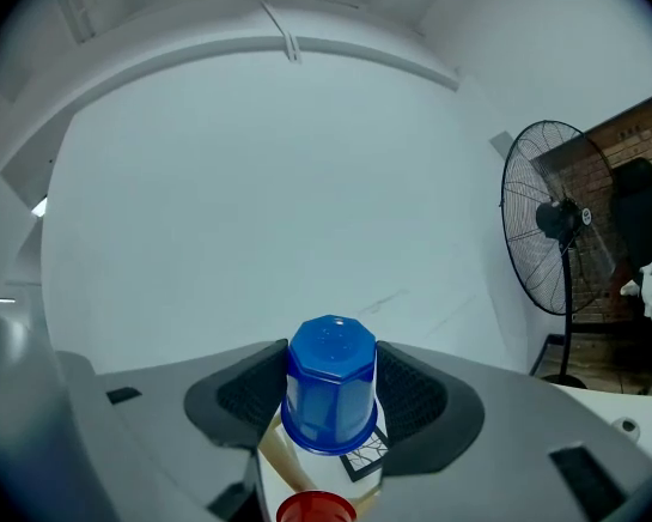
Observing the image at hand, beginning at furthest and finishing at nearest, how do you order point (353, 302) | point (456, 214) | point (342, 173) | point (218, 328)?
point (456, 214) → point (342, 173) → point (353, 302) → point (218, 328)

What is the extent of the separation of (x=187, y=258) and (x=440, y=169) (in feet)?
2.88

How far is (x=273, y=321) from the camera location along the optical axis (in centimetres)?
37.9

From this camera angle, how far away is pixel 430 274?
499 mm

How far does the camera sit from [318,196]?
1.461 feet

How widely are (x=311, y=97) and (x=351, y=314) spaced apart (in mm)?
696

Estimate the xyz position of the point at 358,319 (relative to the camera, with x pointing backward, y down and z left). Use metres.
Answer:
(-0.426, 0.143, -0.078)

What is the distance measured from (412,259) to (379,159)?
12.98 inches

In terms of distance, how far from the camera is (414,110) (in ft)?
2.06

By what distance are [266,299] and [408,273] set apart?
1.247 ft

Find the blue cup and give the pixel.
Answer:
(331, 387)

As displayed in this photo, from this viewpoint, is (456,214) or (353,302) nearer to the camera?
(353,302)

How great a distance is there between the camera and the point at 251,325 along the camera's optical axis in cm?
36.7

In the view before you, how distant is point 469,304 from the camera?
53.1cm

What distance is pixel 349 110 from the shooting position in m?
0.52

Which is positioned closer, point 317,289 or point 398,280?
point 317,289

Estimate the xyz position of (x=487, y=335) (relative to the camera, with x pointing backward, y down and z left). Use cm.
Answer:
(-54.1, 30.5, -64.2)

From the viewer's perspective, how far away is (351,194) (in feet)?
1.54
